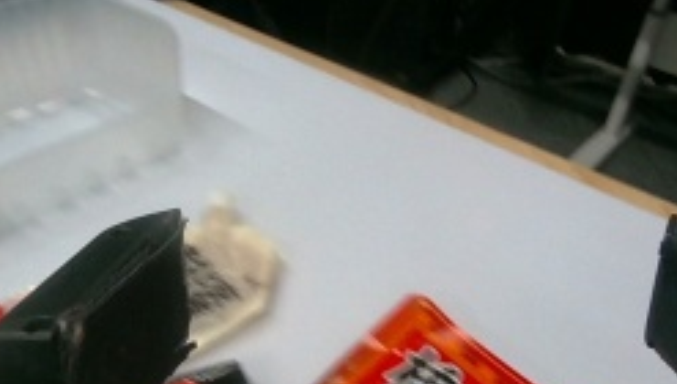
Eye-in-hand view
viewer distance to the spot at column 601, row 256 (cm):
39
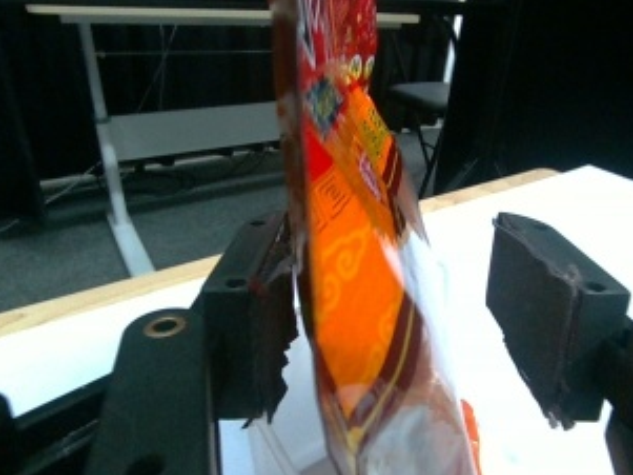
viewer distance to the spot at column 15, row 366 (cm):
28
